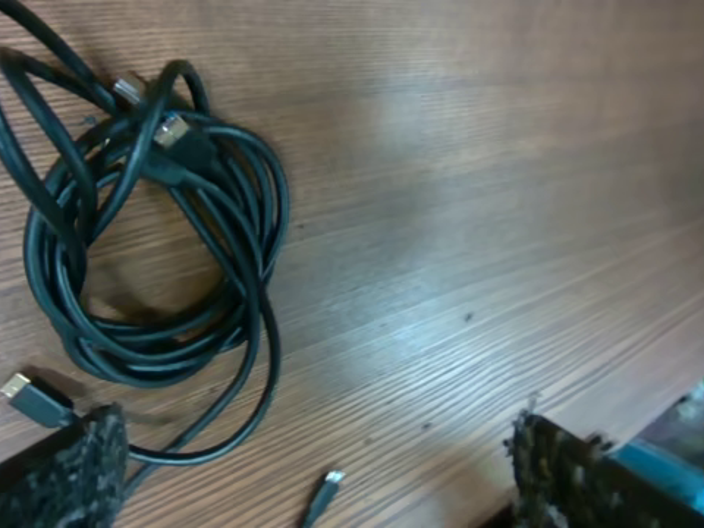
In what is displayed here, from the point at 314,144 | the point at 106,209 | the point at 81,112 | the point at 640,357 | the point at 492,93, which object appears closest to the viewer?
the point at 106,209

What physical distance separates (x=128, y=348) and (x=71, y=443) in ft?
0.428

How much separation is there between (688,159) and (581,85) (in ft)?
0.710

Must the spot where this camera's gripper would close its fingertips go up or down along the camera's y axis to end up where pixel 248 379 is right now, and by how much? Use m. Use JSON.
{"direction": "down", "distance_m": 0.029}

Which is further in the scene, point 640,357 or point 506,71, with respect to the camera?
point 640,357

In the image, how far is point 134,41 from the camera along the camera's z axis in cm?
18.2

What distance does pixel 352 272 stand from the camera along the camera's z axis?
0.912 feet

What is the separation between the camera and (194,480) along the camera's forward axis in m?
0.253

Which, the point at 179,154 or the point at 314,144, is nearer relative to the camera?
the point at 179,154

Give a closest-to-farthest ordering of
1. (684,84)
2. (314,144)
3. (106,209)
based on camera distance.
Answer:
1. (106,209)
2. (314,144)
3. (684,84)

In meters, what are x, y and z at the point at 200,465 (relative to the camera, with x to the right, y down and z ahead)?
(-0.083, 0.110, 0.254)

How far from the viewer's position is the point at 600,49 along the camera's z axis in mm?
358

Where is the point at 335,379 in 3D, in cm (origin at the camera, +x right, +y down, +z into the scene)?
(-1.1, 7.1, 29.3)

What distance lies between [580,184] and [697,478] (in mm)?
1642

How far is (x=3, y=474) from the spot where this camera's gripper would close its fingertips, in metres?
0.054

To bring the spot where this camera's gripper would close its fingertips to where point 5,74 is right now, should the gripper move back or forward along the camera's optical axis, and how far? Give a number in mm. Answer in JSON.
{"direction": "forward", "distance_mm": 46}

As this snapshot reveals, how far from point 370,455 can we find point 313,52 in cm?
26.0

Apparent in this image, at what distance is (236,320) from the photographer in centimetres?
22.7

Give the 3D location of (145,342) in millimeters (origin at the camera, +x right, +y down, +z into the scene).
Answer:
(-91, 35, 204)

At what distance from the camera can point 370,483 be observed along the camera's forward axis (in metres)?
0.341

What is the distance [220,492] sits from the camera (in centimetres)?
26.6

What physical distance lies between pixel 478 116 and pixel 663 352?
0.470 meters

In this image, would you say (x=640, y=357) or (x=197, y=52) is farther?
(x=640, y=357)

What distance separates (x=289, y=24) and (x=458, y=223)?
16.5 cm

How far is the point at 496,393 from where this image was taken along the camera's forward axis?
40.5 centimetres

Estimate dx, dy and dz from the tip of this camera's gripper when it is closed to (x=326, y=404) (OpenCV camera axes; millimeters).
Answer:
(-10, 53, 199)

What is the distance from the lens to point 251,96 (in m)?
0.215
